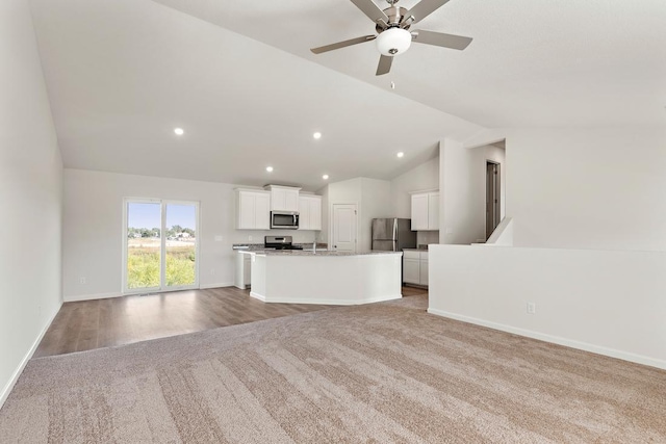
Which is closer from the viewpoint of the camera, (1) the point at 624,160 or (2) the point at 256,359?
(2) the point at 256,359

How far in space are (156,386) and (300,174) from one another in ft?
17.5

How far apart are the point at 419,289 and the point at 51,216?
643cm

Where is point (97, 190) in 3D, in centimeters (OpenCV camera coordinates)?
(-427, -57, 596)

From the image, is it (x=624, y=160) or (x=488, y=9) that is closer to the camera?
(x=488, y=9)

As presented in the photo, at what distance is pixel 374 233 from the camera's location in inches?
314

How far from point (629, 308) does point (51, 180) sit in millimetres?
6851

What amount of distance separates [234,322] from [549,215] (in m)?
4.95

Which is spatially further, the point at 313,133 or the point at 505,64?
the point at 313,133

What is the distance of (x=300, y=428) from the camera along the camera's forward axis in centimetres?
199

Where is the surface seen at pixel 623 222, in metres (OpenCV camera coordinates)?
(3.96, 0.00, 4.48)

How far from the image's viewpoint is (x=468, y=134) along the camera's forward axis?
6.21 m

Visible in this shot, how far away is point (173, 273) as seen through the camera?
6.72 m

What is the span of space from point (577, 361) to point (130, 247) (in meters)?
7.03

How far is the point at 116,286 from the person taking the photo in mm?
6133

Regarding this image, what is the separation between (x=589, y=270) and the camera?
3.47 m

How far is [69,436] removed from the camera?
1938 millimetres

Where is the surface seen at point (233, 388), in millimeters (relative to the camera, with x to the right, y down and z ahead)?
(-755, 1264, 2498)

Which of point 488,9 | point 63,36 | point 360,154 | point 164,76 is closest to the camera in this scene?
point 488,9

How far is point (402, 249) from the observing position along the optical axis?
25.4 ft

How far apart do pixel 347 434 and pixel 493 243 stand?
13.5ft

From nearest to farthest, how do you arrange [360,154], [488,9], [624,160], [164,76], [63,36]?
[488,9], [63,36], [164,76], [624,160], [360,154]

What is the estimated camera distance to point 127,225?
20.6ft
